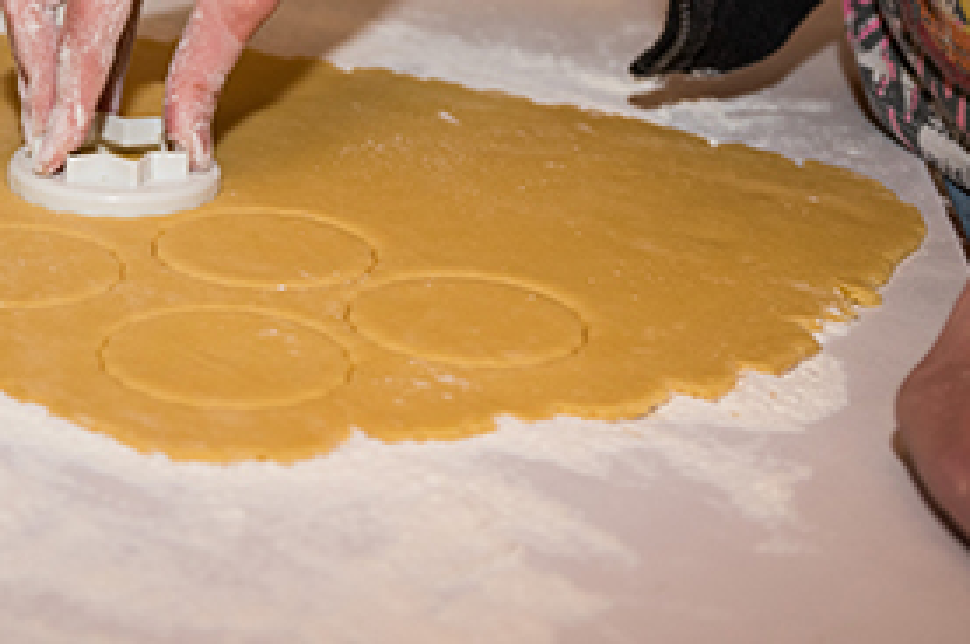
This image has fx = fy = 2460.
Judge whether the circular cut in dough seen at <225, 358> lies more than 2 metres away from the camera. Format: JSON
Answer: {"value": false}
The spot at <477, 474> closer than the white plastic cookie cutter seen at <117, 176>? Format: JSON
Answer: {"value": true}
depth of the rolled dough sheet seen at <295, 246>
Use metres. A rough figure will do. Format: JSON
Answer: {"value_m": 0.86}
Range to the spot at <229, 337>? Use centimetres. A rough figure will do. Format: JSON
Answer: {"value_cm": 80}
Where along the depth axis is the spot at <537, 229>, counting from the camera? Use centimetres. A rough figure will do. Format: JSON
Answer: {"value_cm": 89}
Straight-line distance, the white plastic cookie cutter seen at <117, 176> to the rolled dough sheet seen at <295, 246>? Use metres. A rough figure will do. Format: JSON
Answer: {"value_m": 0.07}
